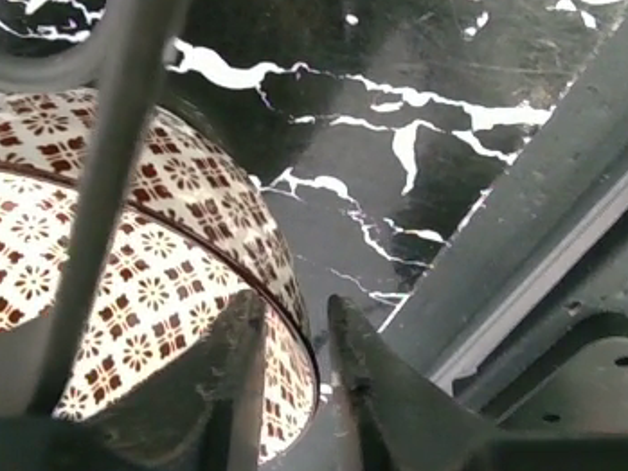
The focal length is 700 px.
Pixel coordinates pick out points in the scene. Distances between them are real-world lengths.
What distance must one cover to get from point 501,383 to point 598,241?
2.84 inches

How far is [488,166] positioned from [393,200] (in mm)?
27

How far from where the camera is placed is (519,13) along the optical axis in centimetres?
14.5

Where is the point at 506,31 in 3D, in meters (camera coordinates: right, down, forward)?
(0.041, -0.044, 0.149)

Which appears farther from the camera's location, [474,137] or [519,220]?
[519,220]

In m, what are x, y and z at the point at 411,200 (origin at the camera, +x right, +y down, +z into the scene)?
(0.026, -0.010, 0.188)

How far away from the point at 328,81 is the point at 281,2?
22 millimetres

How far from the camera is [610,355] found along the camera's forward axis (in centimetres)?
22.7

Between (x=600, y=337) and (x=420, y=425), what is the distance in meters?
0.162

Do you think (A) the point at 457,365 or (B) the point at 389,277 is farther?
(A) the point at 457,365

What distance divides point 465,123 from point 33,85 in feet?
0.336

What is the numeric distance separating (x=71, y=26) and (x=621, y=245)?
0.155 m

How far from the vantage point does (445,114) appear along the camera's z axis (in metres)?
0.167

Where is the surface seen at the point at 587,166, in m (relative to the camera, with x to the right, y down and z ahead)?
(0.070, -0.018, 0.180)

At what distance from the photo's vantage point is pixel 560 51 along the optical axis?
0.151 m

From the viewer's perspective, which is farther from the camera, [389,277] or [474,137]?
[389,277]

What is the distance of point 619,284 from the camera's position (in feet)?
0.678

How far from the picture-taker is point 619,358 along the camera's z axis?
0.228 metres

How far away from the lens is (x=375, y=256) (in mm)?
207

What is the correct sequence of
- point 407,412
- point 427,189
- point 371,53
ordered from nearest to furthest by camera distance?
point 407,412, point 371,53, point 427,189

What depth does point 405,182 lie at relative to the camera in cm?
18.4

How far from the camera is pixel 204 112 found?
0.563 ft

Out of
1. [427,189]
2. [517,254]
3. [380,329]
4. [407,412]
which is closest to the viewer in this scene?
[407,412]
